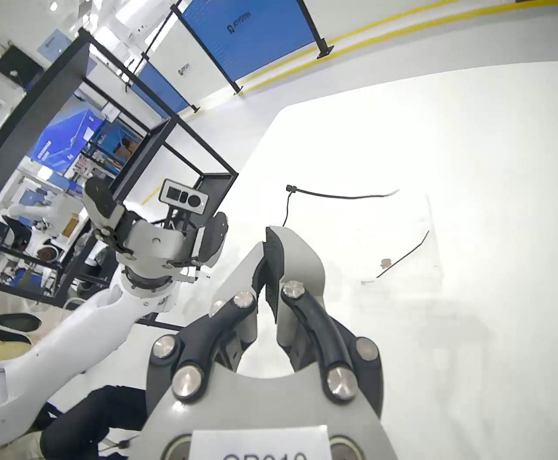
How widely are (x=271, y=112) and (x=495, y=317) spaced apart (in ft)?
8.811

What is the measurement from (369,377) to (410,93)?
494mm

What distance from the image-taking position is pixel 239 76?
324.9cm

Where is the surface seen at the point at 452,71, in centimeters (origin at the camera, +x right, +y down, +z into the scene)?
(32.1, -30.0, 33.0)

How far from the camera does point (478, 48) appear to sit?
3.768ft

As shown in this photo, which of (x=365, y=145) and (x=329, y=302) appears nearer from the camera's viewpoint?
(x=329, y=302)

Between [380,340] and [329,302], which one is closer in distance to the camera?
[380,340]

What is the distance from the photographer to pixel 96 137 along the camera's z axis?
3.451 meters

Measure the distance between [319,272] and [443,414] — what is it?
202 mm

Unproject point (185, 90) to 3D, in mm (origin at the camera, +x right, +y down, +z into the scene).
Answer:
(-1737, -2888, 3894)

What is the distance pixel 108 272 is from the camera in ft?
5.489

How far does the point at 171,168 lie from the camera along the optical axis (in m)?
3.224

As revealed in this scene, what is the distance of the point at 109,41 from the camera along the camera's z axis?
11.520ft

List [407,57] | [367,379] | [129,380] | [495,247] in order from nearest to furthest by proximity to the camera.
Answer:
[367,379], [495,247], [129,380], [407,57]

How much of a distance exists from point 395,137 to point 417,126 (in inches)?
1.42

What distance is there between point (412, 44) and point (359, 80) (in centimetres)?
50.5

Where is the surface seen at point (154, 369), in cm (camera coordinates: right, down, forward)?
(-3.7, 4.1, 6.5)

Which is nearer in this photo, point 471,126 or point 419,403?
point 419,403

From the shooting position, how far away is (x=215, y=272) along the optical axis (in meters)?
0.436

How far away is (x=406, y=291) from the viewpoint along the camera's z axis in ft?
0.758

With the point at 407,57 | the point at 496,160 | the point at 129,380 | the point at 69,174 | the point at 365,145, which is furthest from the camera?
the point at 69,174

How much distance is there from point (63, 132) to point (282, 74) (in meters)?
3.701

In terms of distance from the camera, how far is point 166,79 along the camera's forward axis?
3.750 meters
